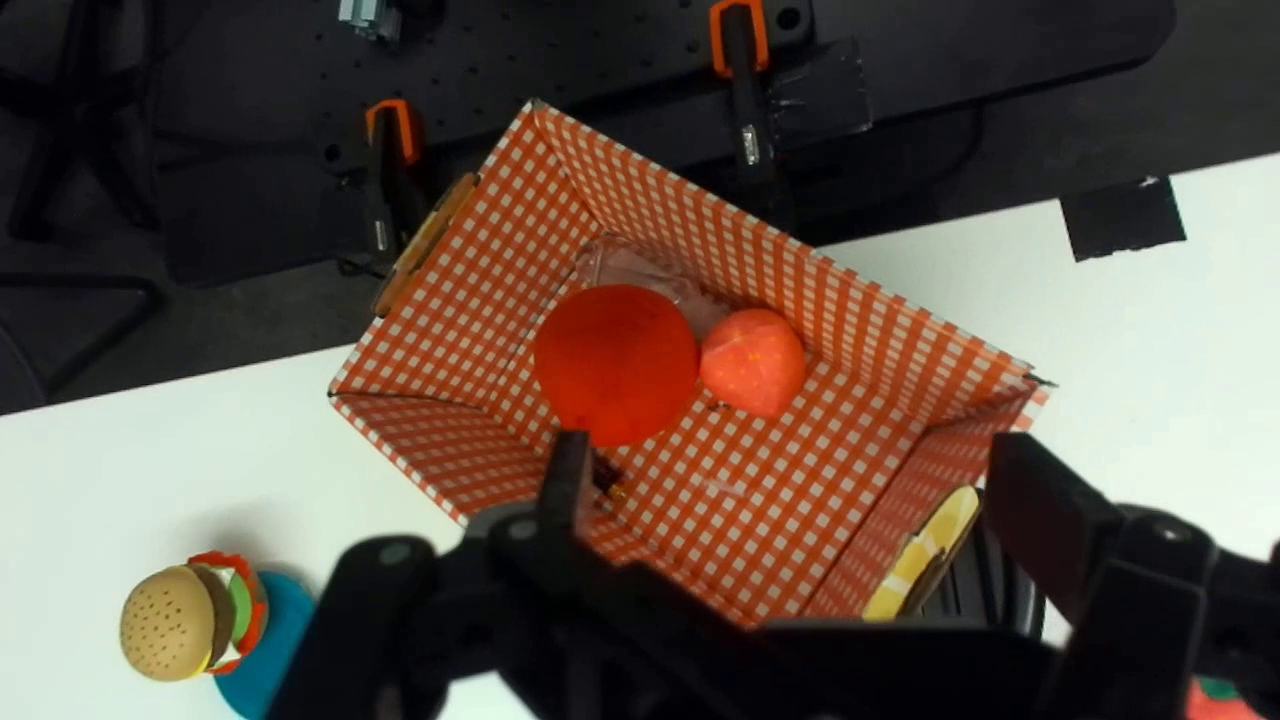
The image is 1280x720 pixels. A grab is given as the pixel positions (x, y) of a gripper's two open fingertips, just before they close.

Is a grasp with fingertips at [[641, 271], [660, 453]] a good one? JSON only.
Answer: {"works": true}

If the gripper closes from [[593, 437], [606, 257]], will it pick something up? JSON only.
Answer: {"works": true}

